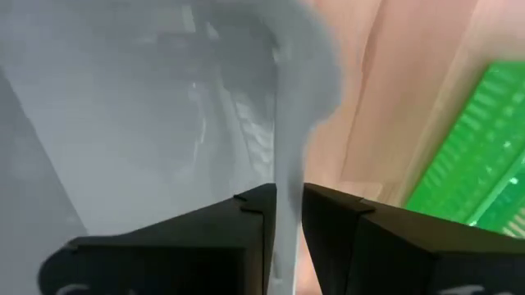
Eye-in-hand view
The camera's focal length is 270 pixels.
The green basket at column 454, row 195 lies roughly 12.4 cm from the fingertips.
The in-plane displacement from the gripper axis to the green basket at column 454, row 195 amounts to 11.0 cm to the right and 2.8 cm down.
